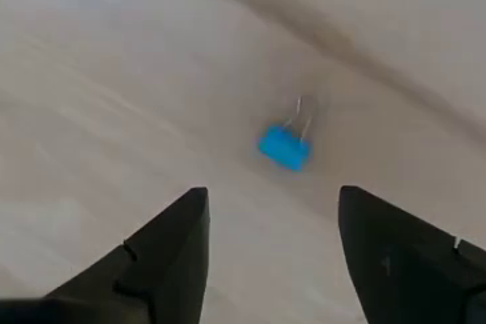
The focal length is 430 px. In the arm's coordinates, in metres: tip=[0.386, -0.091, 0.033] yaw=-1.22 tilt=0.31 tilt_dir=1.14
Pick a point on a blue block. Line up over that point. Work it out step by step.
Blue block: at (284, 146)
Spot straight below the gripper: (284, 171)
Offset right in the image ≈ 0.000 m
Offset up in the image ≈ 0.009 m
Image right, in the arm's axes = (cos(yaw), sin(yaw)) = (cos(-1.22), sin(-1.22)) = (0.344, -0.939)
Image up, in the arm's axes = (-sin(yaw), cos(yaw)) = (0.939, 0.344)
Move = offset right · image right + offset up · image up = 0.000 · (0.344, -0.939) + 0.009 · (0.939, 0.344) = (0.008, 0.003) m
Goal = tip + move = (0.386, -0.091) + (0.008, 0.003) = (0.394, -0.088) m
Length of the move = √(0.008² + 0.003²) = 0.009 m
Already lined up (within 0.02 m)? 0.009 < 0.02, so yes
